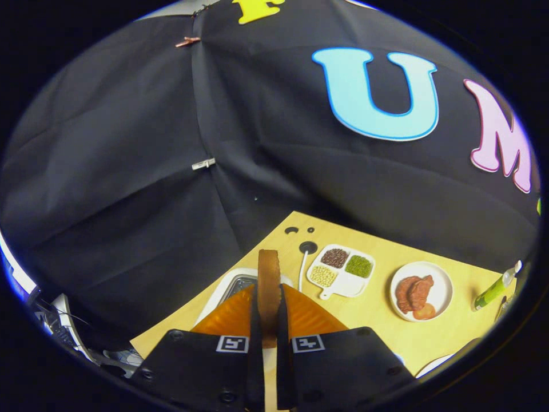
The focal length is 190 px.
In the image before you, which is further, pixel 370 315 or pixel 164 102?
pixel 164 102

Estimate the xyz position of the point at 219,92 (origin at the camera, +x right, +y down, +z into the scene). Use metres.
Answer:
(-0.210, -0.513, 0.587)

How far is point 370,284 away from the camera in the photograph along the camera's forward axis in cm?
39.1

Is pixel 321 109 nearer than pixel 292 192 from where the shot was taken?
Yes

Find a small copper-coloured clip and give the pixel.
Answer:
(187, 41)

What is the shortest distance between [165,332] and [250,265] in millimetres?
331

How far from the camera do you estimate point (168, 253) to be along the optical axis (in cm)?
66.6

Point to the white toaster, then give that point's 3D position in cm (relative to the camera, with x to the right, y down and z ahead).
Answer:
(226, 289), at (-7.5, 15.1, 26.3)

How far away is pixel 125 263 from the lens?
1.709ft

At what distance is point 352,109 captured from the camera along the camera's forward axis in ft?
1.31

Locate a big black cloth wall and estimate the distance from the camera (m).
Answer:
(140, 171), 0.509 m

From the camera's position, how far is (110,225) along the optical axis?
0.46 metres

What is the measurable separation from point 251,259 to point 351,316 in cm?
32.6

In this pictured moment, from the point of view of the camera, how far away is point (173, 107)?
52.9 cm

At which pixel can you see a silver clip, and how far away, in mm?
[203, 164], 707 mm

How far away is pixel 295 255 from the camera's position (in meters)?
0.52

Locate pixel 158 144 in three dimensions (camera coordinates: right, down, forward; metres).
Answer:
(-0.405, -0.253, 0.534)

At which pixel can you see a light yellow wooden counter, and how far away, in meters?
(386, 327), 0.271 meters

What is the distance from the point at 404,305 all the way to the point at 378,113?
1.753 ft

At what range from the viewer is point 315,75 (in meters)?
0.39

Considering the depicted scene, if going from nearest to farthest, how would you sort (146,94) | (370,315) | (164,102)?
(370,315)
(146,94)
(164,102)

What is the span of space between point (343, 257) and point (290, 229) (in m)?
0.22
